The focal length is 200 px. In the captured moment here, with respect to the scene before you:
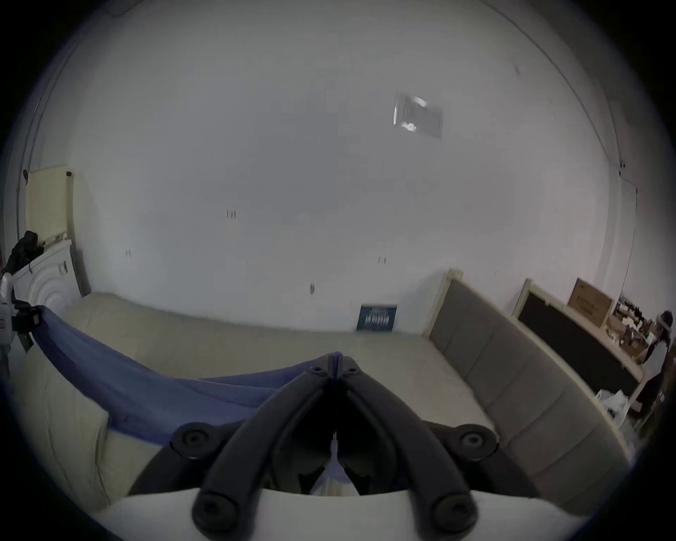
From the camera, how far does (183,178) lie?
21.67 inches

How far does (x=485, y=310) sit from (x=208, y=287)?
105.7 centimetres

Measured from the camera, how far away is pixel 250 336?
0.69 meters

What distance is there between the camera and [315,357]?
642 millimetres

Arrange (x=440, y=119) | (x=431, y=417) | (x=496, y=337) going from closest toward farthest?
(x=431, y=417)
(x=496, y=337)
(x=440, y=119)

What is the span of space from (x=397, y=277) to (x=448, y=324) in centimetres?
30.2

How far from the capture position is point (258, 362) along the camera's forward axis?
58.0 cm

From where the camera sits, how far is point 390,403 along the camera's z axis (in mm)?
64

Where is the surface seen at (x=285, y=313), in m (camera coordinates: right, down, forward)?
(-0.218, 0.176, 0.797)

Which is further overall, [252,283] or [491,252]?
[491,252]

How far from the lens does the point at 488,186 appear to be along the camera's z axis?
68.4cm

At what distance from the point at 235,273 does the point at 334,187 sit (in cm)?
48.9

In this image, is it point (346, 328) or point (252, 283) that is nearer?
point (252, 283)

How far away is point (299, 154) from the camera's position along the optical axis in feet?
1.93

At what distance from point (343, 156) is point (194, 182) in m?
0.55

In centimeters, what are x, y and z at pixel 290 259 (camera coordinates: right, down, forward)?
(-17.3, -4.3, 72.2)

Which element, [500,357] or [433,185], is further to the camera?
[433,185]

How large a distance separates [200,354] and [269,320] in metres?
0.32

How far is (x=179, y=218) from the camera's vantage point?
1.979ft

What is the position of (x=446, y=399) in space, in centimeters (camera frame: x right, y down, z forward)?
(33.4, 39.4, 47.4)

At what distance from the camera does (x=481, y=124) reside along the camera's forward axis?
0.57 metres

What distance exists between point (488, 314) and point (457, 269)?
311 mm

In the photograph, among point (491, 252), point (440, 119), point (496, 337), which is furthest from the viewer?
point (491, 252)
